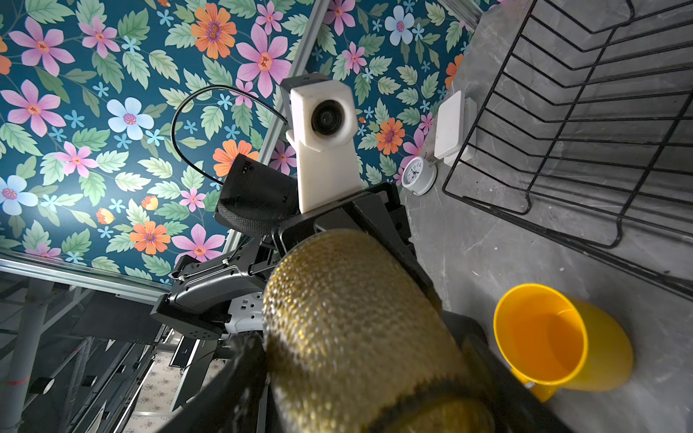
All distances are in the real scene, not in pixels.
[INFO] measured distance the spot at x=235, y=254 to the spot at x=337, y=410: 12.6 inches
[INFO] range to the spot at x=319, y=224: 6.1 inches
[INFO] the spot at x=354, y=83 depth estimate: 27.1 inches
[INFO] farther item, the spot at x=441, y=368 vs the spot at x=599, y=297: The spot at x=599, y=297
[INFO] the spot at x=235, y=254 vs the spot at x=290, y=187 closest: The spot at x=290, y=187
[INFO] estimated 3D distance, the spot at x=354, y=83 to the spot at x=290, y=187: 21.7 inches
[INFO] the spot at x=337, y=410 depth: 2.5 inches
